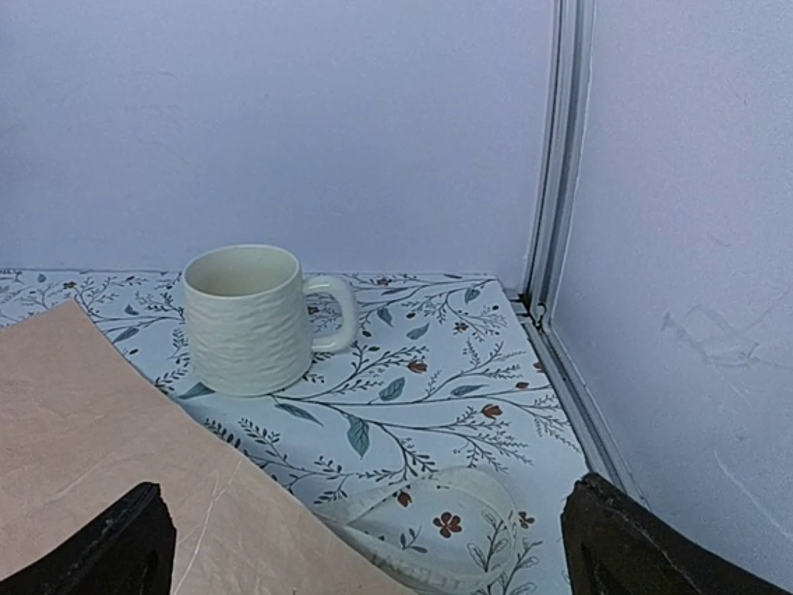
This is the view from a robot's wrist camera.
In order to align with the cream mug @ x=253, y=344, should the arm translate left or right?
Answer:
Left
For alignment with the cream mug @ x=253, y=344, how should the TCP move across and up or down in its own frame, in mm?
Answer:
75 mm to the left / 96 mm down
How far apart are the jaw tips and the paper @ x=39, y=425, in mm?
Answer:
Approx. 320 mm
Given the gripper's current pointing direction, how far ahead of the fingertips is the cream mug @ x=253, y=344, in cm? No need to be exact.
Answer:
Approx. 20 cm
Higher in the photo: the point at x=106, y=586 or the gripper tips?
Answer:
The gripper tips
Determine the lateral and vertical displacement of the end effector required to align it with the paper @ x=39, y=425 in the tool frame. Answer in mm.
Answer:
244 mm to the left / 143 mm down
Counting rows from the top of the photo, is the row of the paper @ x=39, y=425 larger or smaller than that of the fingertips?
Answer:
Smaller
